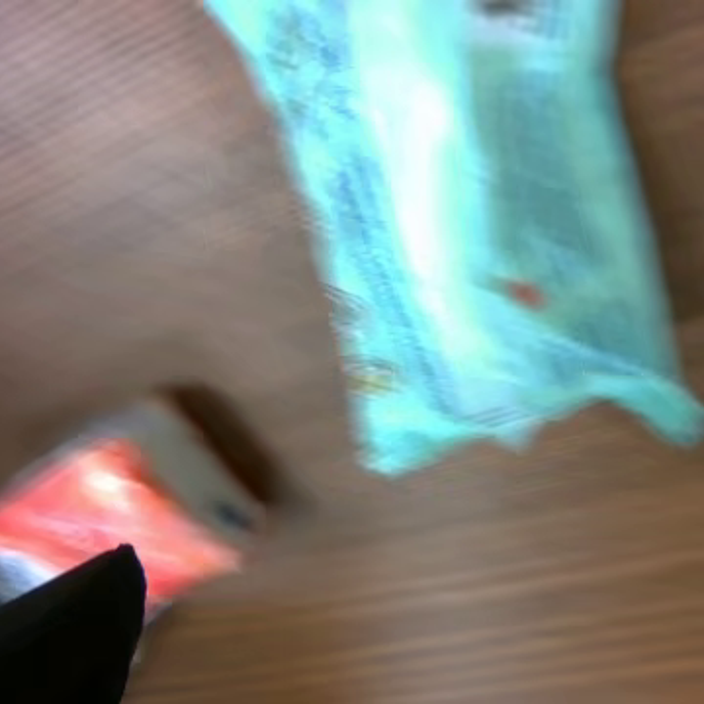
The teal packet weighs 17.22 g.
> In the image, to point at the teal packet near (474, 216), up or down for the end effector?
Up, in the camera frame.
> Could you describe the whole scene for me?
A shiny teal plastic packet lies on a brown wood-grain surface, running off the top of the view. At the lower left is a red and whitish item, partly hidden by a black gripper finger. The whole picture is quite blurry.
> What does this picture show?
It is a blurry view of a teal plastic packet and a red and whitish item on a brown wood-grain surface, with a black gripper finger in the corner.
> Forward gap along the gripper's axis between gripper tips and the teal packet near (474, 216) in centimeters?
The teal packet near (474, 216): 7.0 centimetres.
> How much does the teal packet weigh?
17.22 g
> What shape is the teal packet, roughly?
Long and roughly rectangular
